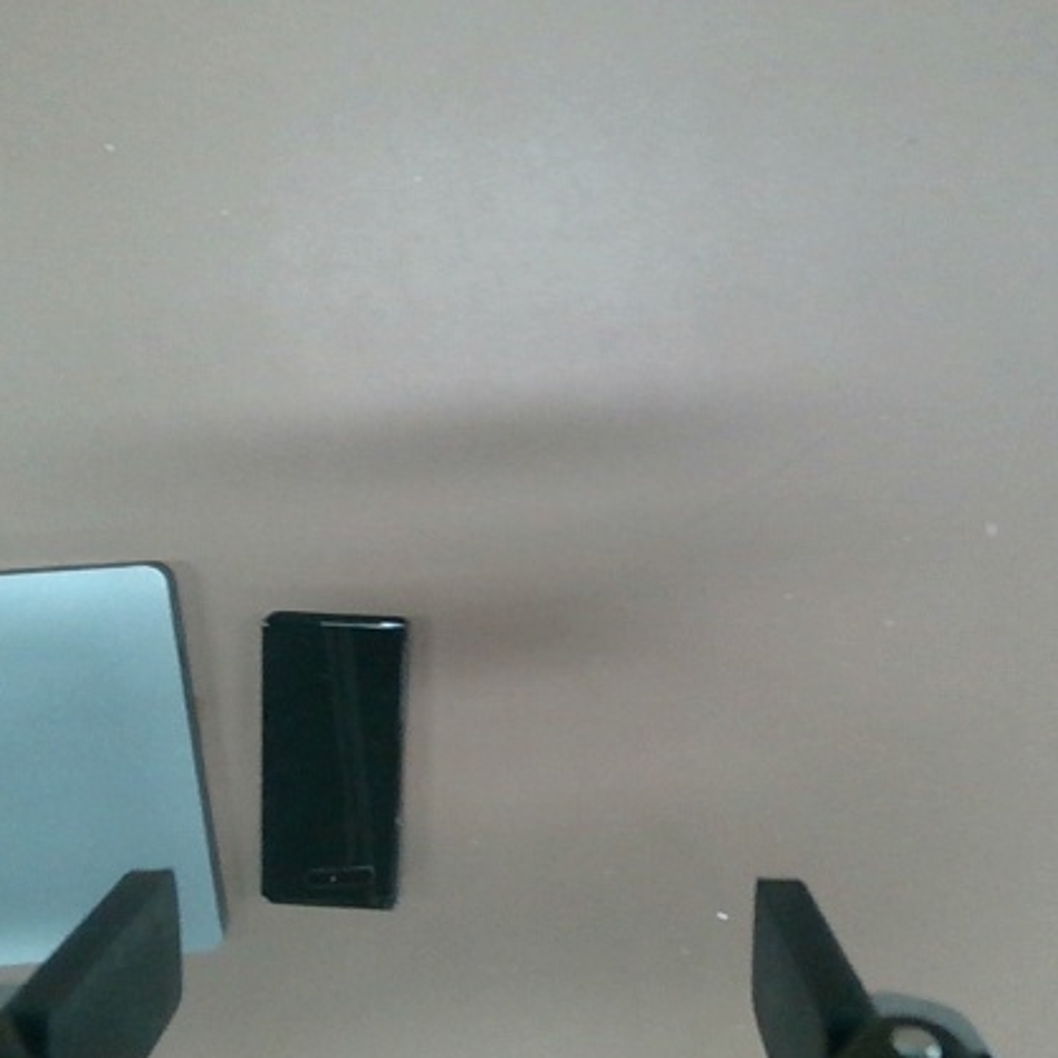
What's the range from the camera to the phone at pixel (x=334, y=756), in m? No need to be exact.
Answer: The phone at pixel (x=334, y=756) sits about 0.49 m away.
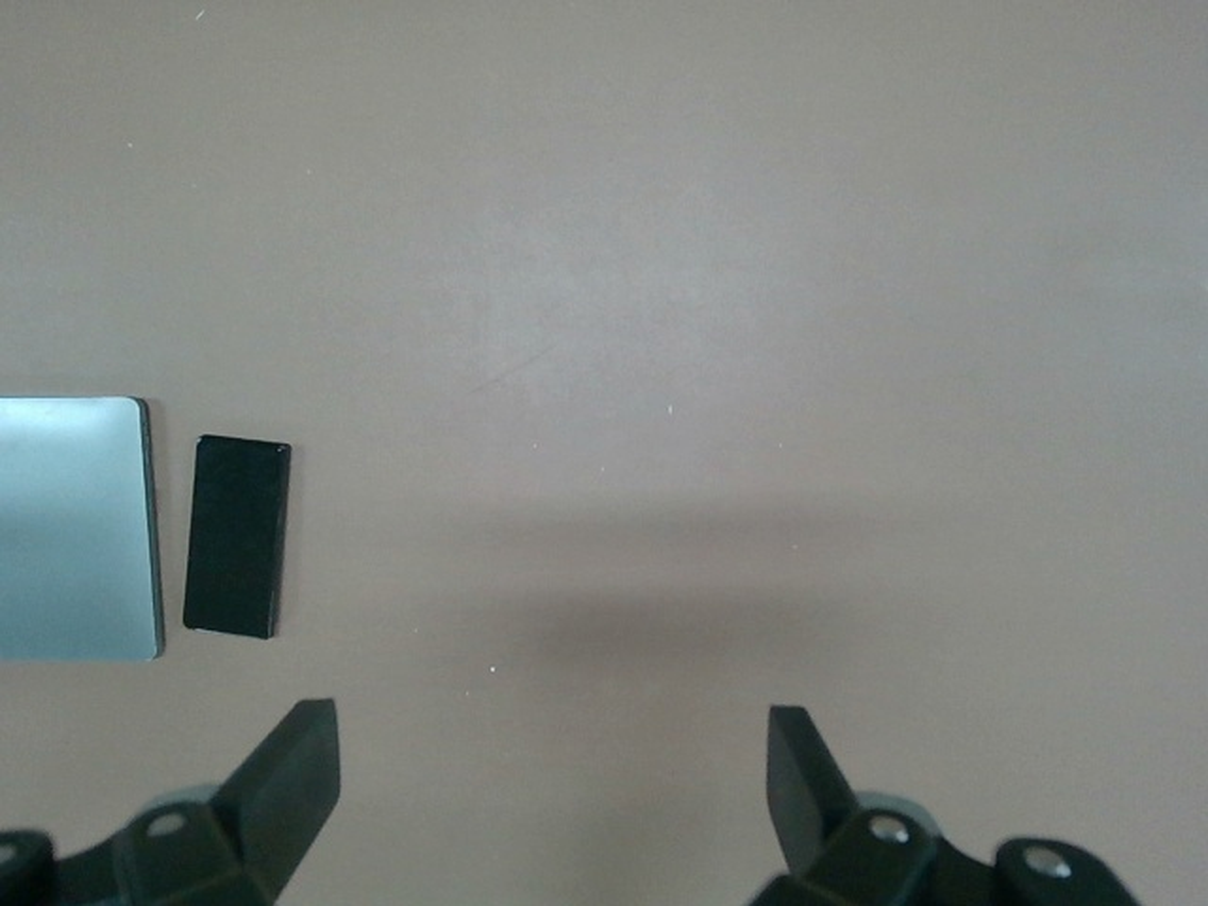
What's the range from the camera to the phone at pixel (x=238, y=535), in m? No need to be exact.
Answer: The phone at pixel (x=238, y=535) sits about 0.57 m away.
